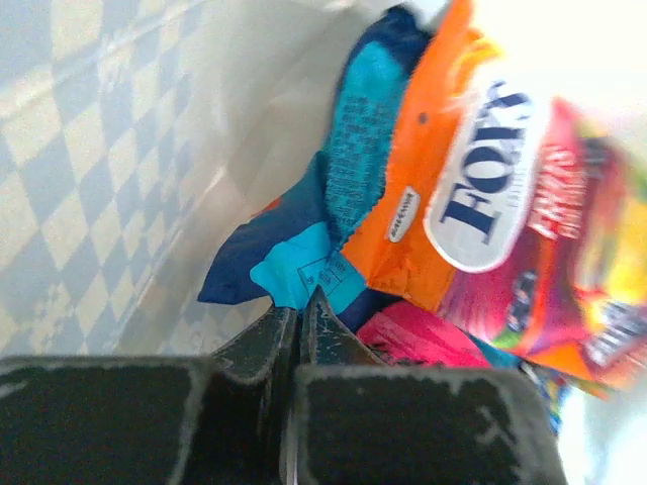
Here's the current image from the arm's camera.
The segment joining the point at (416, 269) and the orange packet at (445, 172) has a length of 43 millimetres.
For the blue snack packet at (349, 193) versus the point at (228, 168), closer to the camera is the blue snack packet at (349, 193).
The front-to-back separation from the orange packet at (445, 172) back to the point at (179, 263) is 53 millimetres.
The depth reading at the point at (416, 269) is 165 millimetres.
